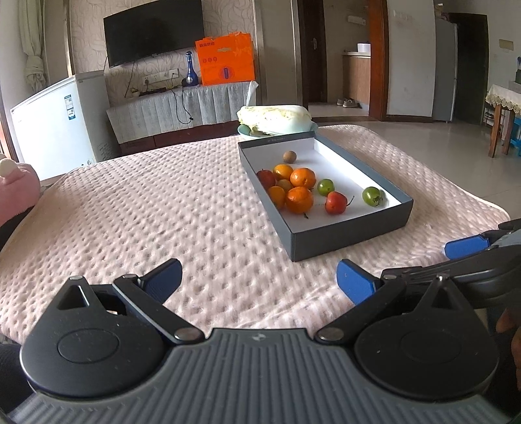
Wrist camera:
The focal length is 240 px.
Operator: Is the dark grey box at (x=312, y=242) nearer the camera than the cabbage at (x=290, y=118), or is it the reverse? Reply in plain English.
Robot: The dark grey box sits closer.
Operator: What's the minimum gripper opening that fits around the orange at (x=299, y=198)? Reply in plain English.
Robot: That'd be about 3.8 centimetres.
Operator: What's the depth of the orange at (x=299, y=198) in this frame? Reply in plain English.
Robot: I'd estimate 31.8 centimetres.
